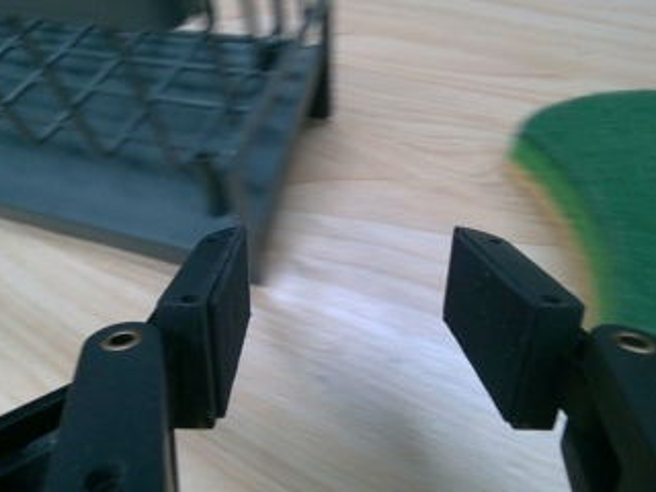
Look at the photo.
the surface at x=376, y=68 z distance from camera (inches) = 9.1
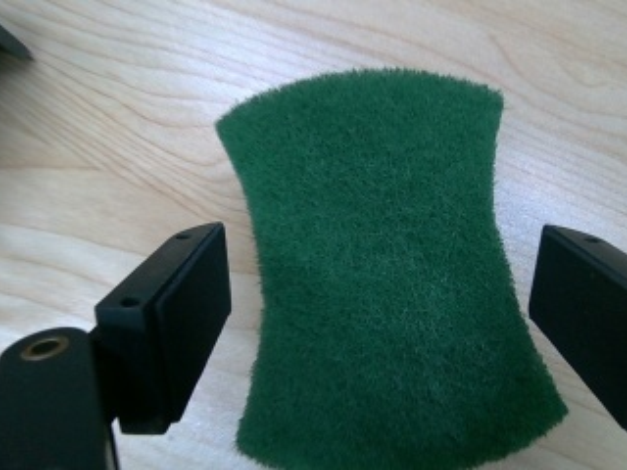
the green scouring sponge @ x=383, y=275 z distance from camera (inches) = 3.7
